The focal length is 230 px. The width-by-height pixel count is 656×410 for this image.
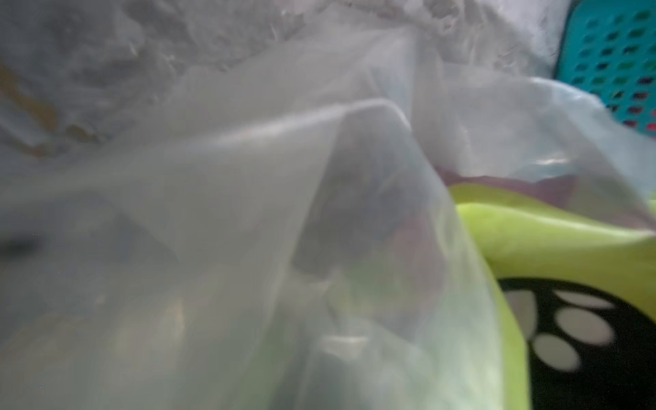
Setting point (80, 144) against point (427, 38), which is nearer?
point (80, 144)

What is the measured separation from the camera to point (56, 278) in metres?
0.072

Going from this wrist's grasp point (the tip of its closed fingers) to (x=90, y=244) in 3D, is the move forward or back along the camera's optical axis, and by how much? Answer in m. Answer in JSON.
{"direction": "back", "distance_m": 0.021}

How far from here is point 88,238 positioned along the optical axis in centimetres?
7.4

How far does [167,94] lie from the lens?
0.250 feet

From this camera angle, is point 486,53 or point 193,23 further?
point 486,53

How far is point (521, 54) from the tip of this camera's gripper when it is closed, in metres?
0.235

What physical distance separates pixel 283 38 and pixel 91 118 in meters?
0.068

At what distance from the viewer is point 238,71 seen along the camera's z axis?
0.279 feet

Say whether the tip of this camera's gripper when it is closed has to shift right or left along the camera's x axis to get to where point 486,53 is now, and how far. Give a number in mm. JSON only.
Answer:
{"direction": "right", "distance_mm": 111}

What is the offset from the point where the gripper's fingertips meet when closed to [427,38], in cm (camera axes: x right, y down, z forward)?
(5.7, -13.1, 3.0)

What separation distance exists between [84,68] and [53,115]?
0.015m

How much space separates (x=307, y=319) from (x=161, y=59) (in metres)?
0.103

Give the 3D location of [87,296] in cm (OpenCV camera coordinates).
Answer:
(-8.0, 3.2, 7.7)

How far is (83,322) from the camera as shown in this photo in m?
0.078

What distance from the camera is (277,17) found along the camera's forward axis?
87 millimetres

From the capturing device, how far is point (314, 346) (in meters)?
0.074

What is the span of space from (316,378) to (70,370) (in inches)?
3.35

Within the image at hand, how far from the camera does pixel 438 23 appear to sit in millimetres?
127

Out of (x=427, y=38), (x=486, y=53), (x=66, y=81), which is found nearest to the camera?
(x=66, y=81)

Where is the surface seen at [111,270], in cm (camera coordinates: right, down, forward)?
(-7.3, 2.4, 7.9)

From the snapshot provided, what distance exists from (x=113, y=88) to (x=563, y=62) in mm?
335

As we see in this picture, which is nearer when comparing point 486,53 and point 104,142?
point 104,142

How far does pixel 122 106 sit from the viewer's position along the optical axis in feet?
0.233

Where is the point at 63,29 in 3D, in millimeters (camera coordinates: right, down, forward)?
(-70, -41, 61)

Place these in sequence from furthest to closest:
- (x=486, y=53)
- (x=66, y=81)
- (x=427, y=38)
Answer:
(x=486, y=53) → (x=427, y=38) → (x=66, y=81)
